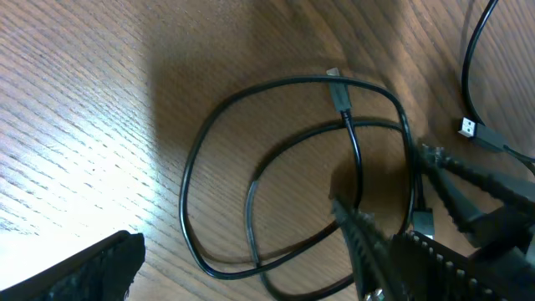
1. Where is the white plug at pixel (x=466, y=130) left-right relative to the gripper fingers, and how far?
Taken left-right from the claw, the white plug at pixel (x=466, y=130) is located 15.8 cm right.
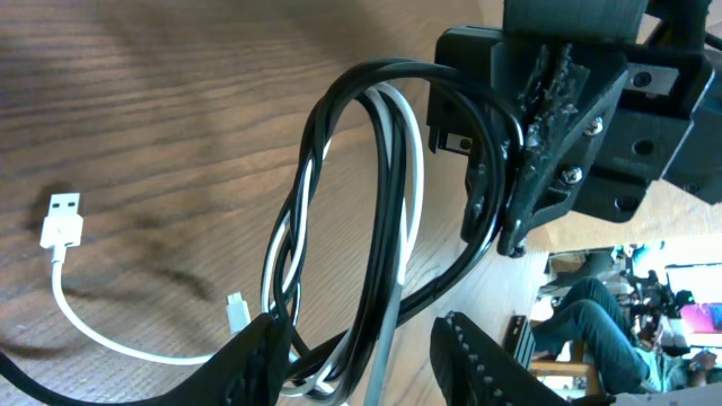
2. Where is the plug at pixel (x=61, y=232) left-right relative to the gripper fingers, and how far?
Taken left-right from the claw, the plug at pixel (x=61, y=232) is located 14.6 cm left.
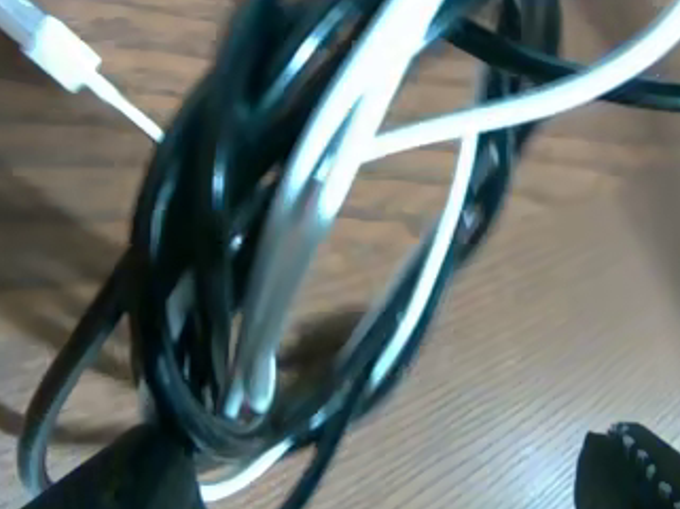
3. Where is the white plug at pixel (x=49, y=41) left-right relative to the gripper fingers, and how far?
Taken left-right from the claw, the white plug at pixel (x=49, y=41) is located 8.0 cm left.
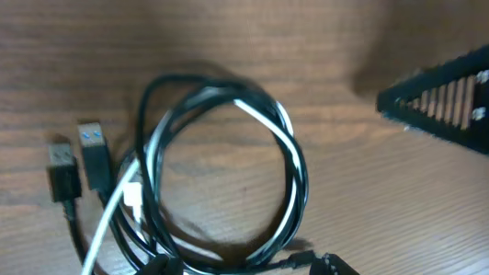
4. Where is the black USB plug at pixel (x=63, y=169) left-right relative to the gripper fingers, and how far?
Taken left-right from the claw, the black USB plug at pixel (x=63, y=169) is located 11.0 cm left.
